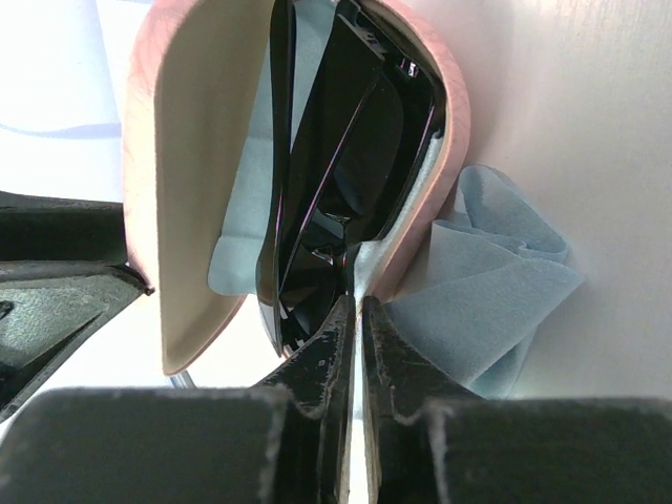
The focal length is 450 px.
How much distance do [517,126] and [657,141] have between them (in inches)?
1.22

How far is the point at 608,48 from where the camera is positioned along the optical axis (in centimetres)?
8.2

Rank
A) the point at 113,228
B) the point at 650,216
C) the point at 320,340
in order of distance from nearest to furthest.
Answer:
1. the point at 650,216
2. the point at 320,340
3. the point at 113,228

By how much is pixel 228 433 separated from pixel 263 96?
11.8 cm

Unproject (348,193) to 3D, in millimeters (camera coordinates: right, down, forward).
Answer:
(4, -17, 129)

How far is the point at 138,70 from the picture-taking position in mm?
114

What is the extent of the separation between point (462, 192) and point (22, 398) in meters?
0.154

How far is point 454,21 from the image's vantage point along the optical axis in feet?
0.367

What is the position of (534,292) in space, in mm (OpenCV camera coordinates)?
(46, 9, 101)

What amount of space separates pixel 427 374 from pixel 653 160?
5.8cm

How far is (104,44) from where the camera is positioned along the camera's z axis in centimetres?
64.7

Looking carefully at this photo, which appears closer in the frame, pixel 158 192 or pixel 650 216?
pixel 650 216

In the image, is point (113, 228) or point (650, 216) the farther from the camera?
point (113, 228)

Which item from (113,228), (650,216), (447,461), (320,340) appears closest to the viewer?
(447,461)

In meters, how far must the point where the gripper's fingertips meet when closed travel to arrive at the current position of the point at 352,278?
0.017

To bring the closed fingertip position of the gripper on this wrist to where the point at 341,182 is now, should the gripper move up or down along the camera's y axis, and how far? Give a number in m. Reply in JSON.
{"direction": "up", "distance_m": 0.037}

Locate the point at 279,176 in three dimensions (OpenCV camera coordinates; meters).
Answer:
(-0.016, -0.022, 0.133)

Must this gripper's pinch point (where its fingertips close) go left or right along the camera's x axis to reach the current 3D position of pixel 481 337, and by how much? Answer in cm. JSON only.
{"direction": "right", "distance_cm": 2.9}

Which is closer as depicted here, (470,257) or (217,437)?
(217,437)

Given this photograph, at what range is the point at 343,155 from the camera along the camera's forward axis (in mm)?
127

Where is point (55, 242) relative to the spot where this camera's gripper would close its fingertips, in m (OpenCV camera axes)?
(-0.099, -0.021, 0.004)

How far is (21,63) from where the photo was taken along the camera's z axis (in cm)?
63.0

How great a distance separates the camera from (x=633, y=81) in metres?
0.080

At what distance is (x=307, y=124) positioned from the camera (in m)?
0.128

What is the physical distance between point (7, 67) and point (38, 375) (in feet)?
2.134

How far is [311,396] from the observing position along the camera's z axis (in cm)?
7.2

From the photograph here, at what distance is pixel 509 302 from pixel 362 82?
0.069m
